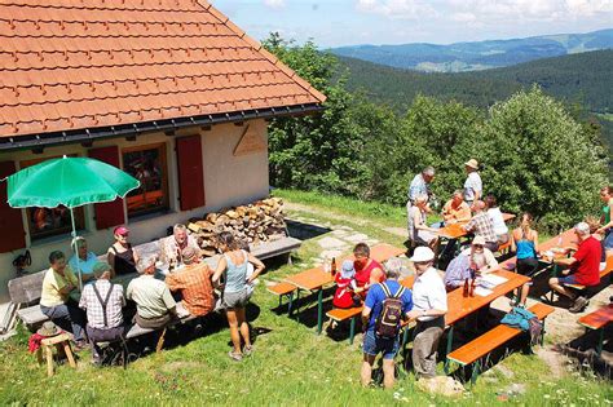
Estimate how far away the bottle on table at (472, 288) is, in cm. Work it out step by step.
Edge pixels: (473, 277), (471, 296)
True span ≈ 24.9 cm
Apparent span = √((473 - 471)² + (296 - 277)²) = 19 px
Focal length ≈ 540 px
Depth = focal length × true span / apparent span = 540 × 24.9 / 19 = 707.7 cm
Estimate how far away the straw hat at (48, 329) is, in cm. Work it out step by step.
Edge pixels: (42, 323), (57, 334)
True span ≈ 22.0 cm
Apparent span = √((57 - 42)² + (334 - 323)²) = 19 px
Depth = focal length × true span / apparent span = 540 × 22.0 / 19 = 625.3 cm
